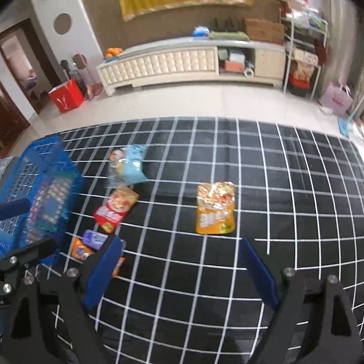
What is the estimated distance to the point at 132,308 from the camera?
207 mm

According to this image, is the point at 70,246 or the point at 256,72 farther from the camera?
the point at 256,72

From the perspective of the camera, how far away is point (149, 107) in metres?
1.287

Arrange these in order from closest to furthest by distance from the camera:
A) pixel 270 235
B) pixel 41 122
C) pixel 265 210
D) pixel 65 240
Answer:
pixel 270 235, pixel 265 210, pixel 65 240, pixel 41 122

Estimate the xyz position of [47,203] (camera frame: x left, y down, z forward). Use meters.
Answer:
(0.246, 0.036, 0.241)

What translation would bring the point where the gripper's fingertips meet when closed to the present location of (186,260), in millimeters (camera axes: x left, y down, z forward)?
(-8, 76, 115)

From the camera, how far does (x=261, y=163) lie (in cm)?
31.6

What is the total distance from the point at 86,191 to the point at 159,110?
104.8 centimetres

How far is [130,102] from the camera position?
4.578ft

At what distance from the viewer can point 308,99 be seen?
1.124 m

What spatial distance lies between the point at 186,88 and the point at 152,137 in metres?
1.191

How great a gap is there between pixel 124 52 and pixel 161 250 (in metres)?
1.745

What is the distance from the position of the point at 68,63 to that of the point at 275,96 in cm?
230.7

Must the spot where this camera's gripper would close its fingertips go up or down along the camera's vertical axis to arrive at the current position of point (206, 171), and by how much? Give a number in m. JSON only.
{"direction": "up", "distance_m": 0.063}

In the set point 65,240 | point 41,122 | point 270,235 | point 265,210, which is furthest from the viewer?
point 41,122

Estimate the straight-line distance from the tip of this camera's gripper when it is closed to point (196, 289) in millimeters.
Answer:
146

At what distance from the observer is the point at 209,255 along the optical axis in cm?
24.1

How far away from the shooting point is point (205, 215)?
274 mm

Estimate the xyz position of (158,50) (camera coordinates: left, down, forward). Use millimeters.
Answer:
(194, -1128, 1137)

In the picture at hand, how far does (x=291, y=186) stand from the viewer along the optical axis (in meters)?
0.276

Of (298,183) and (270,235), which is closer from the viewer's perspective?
(270,235)

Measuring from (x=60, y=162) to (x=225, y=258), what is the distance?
0.345 metres

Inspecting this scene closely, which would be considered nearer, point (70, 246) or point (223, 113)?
point (70, 246)

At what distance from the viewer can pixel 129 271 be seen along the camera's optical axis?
24.2 centimetres

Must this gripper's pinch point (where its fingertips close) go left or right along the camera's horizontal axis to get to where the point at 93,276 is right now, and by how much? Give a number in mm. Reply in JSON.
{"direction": "left", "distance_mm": 43}

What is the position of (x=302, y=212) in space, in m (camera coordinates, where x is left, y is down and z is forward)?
(-0.214, 0.051, 0.247)

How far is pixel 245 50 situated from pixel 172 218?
1.528m
